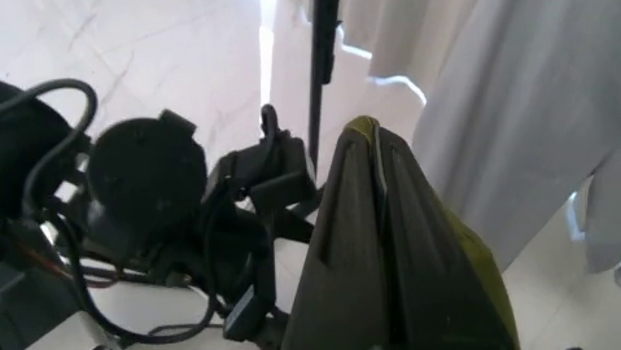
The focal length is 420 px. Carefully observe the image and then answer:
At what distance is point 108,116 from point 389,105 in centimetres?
90.8

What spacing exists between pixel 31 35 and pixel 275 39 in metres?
0.880

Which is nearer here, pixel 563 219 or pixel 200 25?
pixel 563 219

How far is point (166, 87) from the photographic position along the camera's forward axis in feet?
4.640

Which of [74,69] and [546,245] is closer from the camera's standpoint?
[546,245]

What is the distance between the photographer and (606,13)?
33.6 cm

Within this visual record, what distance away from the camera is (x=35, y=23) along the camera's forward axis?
1.574 m

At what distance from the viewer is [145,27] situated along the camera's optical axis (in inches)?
62.72

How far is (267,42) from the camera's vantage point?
1.577 meters

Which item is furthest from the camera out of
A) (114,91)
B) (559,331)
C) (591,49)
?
(114,91)

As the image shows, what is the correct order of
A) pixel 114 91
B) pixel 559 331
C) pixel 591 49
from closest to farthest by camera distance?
pixel 591 49 < pixel 559 331 < pixel 114 91

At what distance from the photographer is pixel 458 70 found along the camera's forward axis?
1.359ft

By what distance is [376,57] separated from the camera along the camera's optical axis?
4.685 feet

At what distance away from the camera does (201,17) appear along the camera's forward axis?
1646mm

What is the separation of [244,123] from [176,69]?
0.356 meters

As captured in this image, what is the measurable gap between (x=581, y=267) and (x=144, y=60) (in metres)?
1.514

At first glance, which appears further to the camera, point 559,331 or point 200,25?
point 200,25

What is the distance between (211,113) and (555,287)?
109.9 centimetres

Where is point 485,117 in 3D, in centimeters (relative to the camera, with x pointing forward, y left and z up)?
(44.3, -19.0, 6.3)

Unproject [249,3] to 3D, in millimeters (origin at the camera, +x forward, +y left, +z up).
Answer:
(1713, 252, 713)

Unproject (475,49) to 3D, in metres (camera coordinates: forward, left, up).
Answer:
(0.387, -0.158, 0.120)

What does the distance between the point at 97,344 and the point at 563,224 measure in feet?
3.798

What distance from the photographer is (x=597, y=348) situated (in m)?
0.967
